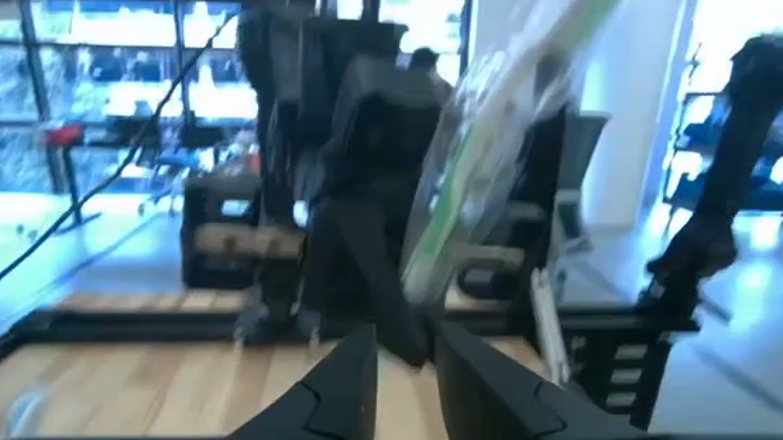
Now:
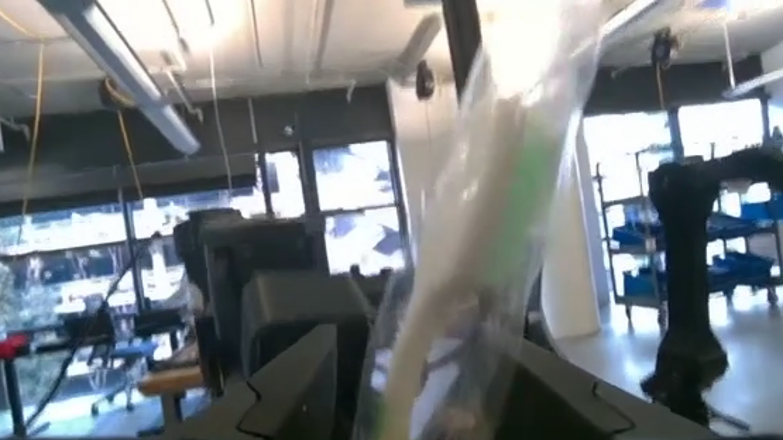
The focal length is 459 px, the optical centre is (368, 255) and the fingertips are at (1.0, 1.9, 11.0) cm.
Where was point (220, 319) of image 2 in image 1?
[307, 100]
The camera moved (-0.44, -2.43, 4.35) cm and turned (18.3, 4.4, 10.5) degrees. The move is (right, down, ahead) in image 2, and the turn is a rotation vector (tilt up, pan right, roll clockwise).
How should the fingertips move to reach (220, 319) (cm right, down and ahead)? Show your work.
Same point in image 1: (307, 100)
Lens distortion: small
Without the rotation = (307, 100) rotated by (-18.3, -4.4, -10.5) degrees = (261, 267)
Shift in y = 267 - 319 = -52 px
Pixels from centre = 267 - 255 = 12 px
Depth = (focal length * move down - pixels from centre * move ahead) / shift = (459 * (-2.43) - 12 * 4.35) / (-52) = (-1115.37 - 52.2) / (-52) = -1167.57 / (-52) = 22.5 cm
Right of the camera = (x - centre x) * depth / focal length = (220 - 368) * 22.5 / 459 = -7.3 cm
Down from the camera = (y - centre y) * depth / focal length = (319 - 255) * 22.5 / 459 = 3.1 cm
From the fingertips = (right, down, depth) - fingertips = (-7.3, 3.1, 22.5) - (1.0, 1.9, 11.0) = (-8.3, 1.2, 11.5) cm
Would closing now pinch that exact spot? no
